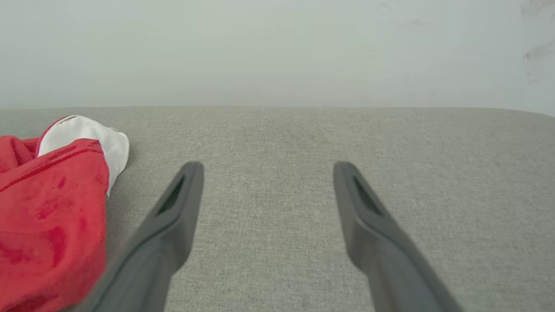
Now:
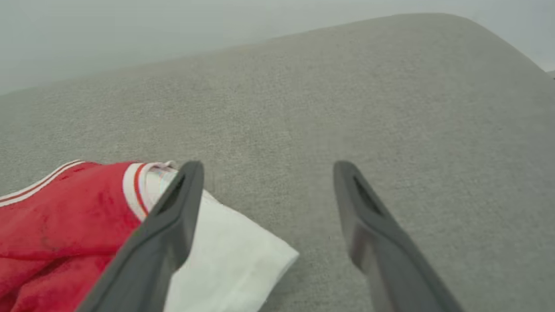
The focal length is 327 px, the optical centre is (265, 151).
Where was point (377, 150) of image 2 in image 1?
[508, 237]
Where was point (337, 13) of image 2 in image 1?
[435, 94]
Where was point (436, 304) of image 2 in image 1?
on the gripper
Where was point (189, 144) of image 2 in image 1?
[316, 191]
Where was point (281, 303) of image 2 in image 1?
out of view
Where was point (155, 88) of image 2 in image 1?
[275, 131]
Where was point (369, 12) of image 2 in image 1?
[466, 99]
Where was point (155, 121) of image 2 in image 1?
[279, 162]
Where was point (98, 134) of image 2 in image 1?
[225, 163]
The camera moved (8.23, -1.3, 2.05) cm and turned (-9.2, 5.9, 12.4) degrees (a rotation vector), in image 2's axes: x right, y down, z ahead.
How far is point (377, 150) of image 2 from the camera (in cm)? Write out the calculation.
Match in image 1: (508, 237)
Lens distortion: too large to triangulate
Depth ≈ 25.2 cm
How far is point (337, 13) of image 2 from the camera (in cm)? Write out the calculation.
Match in image 1: (435, 94)
Lens distortion: small
With the camera's turn undone = (435, 94) rotated by (9.2, -5.9, -12.4) degrees = (380, 10)
Disparity in x = 380 − 337 = 43 px
Pixels from centre = 380 − 265 = 115 px
Depth = (focal length × move right − pixels from centre × move ahead) ÷ disparity = (327 × 8.23 − 115 × 2.05) ÷ 43 = (2691.21 − 235.75) ÷ 43 = 2455.46 ÷ 43 = 57.1 cm
